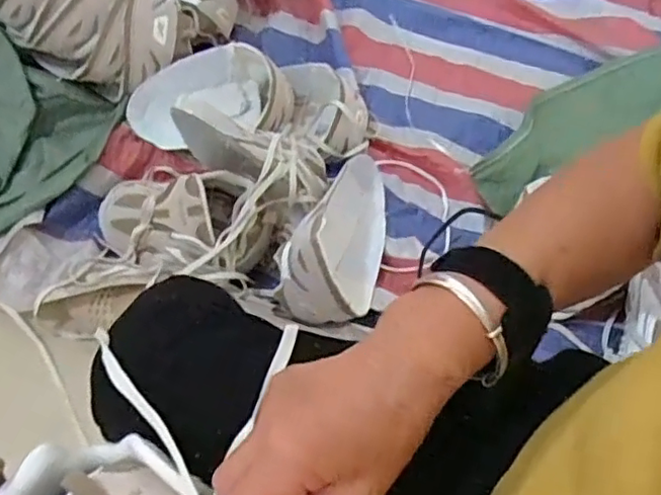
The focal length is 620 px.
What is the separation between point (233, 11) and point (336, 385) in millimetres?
863

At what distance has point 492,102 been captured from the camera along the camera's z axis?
1.036 m

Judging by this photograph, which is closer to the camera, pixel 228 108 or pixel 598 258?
pixel 598 258

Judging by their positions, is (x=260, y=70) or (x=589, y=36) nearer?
(x=260, y=70)

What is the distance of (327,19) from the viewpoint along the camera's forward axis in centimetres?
103.8

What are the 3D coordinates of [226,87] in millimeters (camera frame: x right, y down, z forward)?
(-157, -241, 938)

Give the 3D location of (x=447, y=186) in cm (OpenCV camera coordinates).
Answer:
(17.5, -9.1, 92.6)

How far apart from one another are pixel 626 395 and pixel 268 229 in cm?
56.9

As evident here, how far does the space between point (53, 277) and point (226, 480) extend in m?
0.584

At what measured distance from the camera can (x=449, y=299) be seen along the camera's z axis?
312mm

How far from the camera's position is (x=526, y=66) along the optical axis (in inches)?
42.70

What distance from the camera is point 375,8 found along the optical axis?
43.87 inches

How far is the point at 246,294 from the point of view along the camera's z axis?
0.789 meters

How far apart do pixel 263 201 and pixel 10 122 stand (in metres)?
0.406

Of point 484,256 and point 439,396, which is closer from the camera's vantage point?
point 439,396

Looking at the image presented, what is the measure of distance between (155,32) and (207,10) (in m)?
0.110

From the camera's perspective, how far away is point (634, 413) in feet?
0.789

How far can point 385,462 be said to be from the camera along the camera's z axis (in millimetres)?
286

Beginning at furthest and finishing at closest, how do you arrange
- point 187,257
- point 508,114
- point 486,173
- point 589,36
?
1. point 589,36
2. point 508,114
3. point 486,173
4. point 187,257

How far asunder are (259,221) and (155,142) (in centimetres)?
26.5

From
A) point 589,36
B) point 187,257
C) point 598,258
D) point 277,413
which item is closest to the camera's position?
point 277,413

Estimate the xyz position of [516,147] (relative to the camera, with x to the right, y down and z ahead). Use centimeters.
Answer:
(26.7, -14.4, 88.7)

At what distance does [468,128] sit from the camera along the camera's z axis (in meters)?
1.032
